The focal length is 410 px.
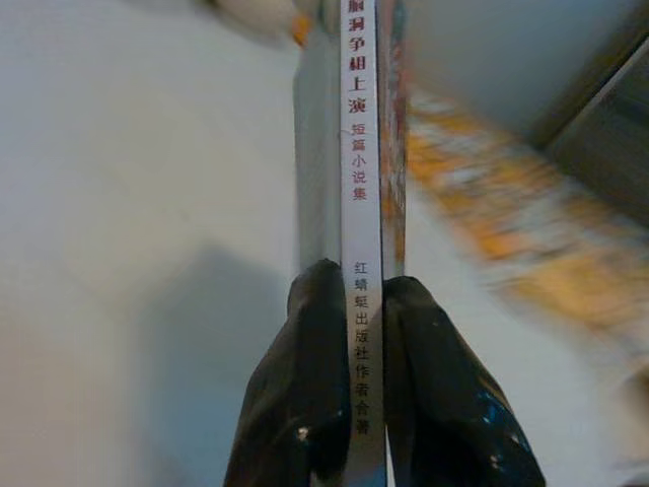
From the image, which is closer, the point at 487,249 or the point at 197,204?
the point at 197,204

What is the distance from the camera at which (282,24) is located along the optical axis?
937mm

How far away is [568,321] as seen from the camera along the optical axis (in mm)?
511

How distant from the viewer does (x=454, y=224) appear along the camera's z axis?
0.58 metres

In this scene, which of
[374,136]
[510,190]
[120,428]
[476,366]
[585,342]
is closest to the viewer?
[476,366]

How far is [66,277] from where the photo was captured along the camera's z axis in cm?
26.8

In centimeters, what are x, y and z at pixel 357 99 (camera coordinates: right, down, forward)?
(0.7, -3.5, 9.8)

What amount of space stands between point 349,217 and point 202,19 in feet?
2.96

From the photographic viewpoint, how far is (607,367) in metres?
0.47

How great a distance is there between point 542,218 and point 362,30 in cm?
77.9

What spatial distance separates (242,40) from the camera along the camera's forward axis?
830 millimetres

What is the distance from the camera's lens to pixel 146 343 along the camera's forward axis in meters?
0.26

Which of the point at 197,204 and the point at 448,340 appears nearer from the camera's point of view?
the point at 448,340

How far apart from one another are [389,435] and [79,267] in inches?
10.65

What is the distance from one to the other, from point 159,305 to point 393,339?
245 millimetres

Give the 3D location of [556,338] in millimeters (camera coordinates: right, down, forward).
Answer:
(262, 106, 474)

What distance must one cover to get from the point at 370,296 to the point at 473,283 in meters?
0.43

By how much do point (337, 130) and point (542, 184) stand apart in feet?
3.01

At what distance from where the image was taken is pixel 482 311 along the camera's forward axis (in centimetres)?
45.0

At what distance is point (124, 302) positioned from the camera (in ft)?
0.89

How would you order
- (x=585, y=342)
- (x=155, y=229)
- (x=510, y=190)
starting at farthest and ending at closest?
(x=510, y=190)
(x=585, y=342)
(x=155, y=229)

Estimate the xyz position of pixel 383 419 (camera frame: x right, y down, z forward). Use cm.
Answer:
(1.1, 3.4, 8.0)

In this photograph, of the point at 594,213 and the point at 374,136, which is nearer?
the point at 374,136
